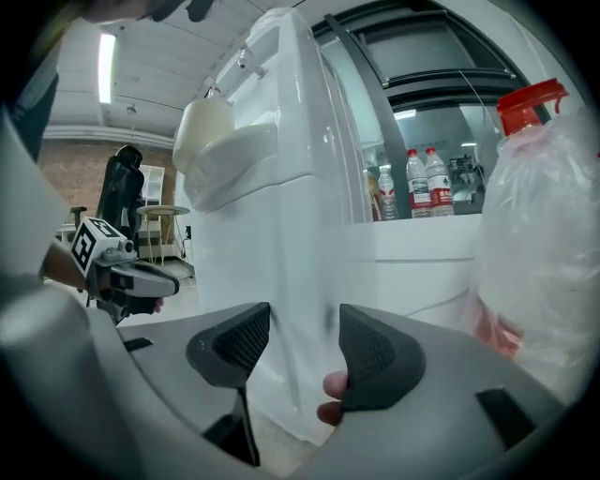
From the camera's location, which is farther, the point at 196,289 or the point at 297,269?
the point at 196,289

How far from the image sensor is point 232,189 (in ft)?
0.40

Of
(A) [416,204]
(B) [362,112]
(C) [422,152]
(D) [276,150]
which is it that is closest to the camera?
(D) [276,150]

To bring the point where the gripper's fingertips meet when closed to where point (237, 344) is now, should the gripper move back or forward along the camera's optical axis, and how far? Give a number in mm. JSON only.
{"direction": "back", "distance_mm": 46}

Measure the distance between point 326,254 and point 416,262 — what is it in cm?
29.3

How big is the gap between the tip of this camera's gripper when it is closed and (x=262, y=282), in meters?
0.03

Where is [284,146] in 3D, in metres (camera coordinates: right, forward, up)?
(-0.013, 0.097, 0.068)

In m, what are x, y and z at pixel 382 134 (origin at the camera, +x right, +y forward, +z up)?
(0.359, 0.502, 0.451)

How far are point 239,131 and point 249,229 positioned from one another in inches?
3.41

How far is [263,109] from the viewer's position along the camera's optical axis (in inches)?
4.17

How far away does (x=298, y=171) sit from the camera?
3.73 inches

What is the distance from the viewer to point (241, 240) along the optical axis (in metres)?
0.12

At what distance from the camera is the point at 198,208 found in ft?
0.53

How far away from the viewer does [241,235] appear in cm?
12.0

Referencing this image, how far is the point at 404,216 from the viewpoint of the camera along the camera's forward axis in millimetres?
464

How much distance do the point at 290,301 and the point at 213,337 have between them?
0.06 meters

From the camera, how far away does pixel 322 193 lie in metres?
0.10

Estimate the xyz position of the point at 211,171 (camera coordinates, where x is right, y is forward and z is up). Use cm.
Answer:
(-8.8, 11.9, 6.4)

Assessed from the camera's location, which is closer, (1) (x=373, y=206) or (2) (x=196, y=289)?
(1) (x=373, y=206)

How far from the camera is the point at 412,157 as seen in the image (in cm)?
34.3

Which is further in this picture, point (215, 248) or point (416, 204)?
point (416, 204)

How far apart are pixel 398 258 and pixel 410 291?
0.269 feet

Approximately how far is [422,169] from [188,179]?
550 mm

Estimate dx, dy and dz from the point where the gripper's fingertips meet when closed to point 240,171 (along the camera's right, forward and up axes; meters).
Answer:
(-0.047, 0.007, 0.110)

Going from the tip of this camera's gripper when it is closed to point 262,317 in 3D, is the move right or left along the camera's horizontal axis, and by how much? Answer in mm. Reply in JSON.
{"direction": "left", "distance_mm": 20}

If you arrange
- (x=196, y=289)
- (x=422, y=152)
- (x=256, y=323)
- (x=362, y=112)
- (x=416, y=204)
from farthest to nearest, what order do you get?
(x=196, y=289), (x=362, y=112), (x=422, y=152), (x=416, y=204), (x=256, y=323)

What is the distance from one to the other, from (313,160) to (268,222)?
56mm
